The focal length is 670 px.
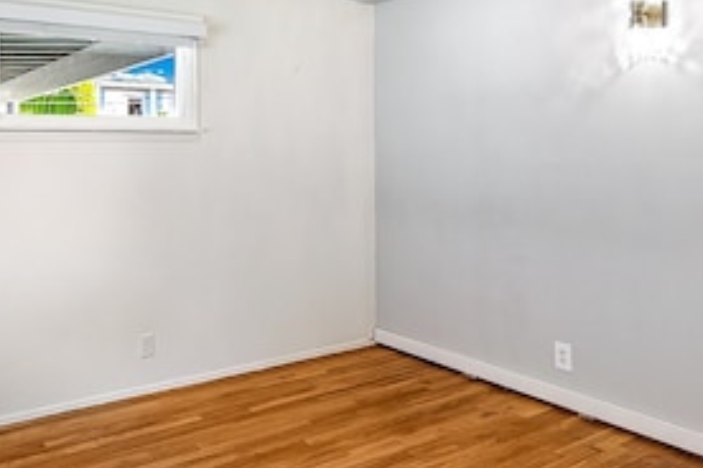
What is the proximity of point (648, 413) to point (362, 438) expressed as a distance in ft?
4.06

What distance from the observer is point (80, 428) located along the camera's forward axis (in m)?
3.06

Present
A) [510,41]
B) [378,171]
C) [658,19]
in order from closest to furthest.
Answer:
[658,19], [510,41], [378,171]

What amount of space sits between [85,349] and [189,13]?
6.05 ft

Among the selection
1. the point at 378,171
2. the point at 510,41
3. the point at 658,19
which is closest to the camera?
the point at 658,19

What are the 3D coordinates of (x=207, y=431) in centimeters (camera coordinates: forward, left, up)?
(310, 68, -89)

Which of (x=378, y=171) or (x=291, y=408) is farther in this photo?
(x=378, y=171)

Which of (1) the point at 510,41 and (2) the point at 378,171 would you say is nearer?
(1) the point at 510,41

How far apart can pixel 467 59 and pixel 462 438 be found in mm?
1957

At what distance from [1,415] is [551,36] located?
3215 millimetres

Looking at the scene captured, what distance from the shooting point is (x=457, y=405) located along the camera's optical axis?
3.54m

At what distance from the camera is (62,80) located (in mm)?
3163

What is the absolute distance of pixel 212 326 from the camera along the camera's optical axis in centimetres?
374

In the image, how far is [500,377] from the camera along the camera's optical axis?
3.82 metres

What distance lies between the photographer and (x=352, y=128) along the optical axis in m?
4.23

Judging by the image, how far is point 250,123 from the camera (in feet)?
12.4

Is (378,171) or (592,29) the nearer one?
(592,29)

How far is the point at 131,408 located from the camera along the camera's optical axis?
3318 millimetres

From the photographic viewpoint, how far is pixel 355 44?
13.7 ft

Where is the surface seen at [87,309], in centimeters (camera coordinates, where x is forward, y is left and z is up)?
(326, 135, -38)

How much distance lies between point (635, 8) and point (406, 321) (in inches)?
84.4

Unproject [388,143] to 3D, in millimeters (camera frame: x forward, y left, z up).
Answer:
(4260, -192, 578)

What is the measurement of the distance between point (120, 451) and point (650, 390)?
7.56 feet
